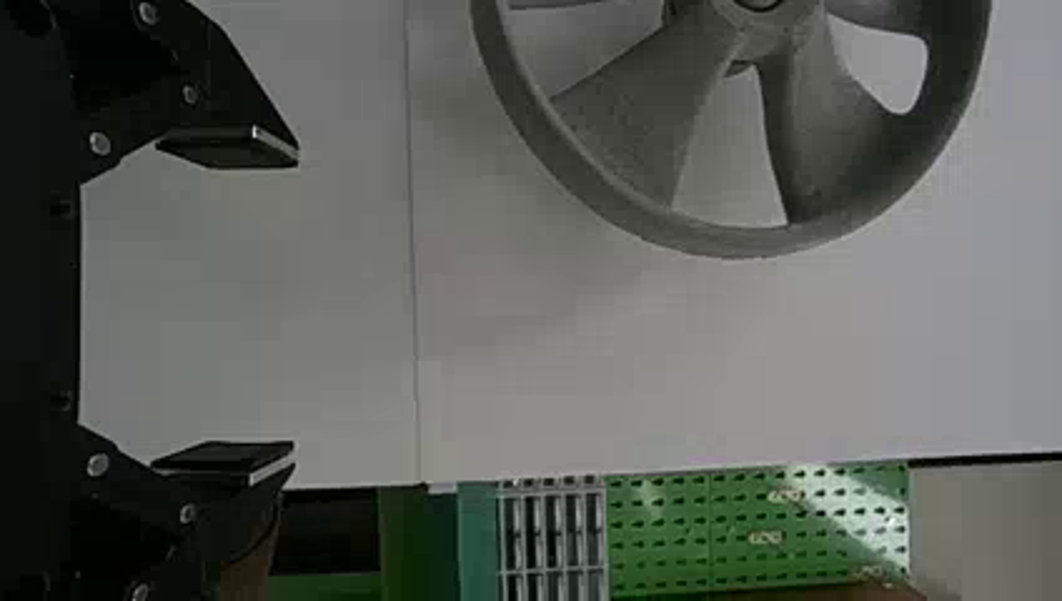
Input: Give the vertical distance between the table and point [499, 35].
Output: ~13 centimeters
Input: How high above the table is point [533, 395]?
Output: ~0 centimeters
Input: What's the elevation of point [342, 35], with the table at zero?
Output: ~0 centimeters
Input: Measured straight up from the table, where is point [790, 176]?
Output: ~8 centimeters
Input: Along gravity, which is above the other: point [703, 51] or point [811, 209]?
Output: point [703, 51]
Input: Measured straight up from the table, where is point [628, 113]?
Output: ~10 centimeters
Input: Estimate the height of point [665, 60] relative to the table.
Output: ~10 centimeters
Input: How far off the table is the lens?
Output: ~38 centimeters
